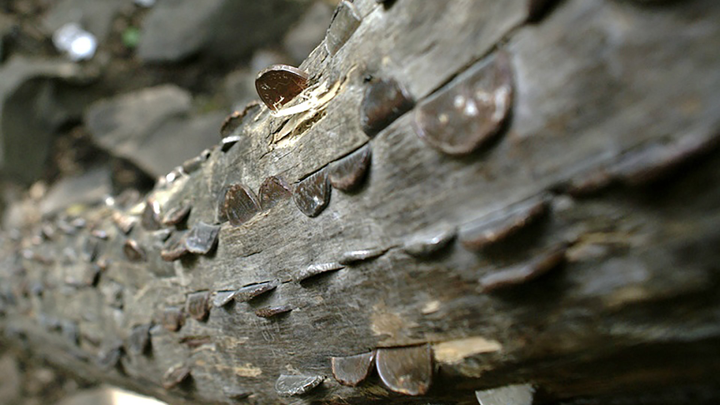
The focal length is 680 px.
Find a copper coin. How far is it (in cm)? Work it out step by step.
Pixel: (280, 85)
Endpoints: (258, 93), (306, 75)
Apparent span = √((306 − 258)² + (93 − 75)²) = 51 px
Real span ≈ 1.8 cm
Depth = focal length × real span ÷ apparent span = 680 × 1.8 ÷ 51 = 24.0 cm
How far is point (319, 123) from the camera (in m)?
0.229
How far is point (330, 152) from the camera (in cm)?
22.3
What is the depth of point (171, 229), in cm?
32.2
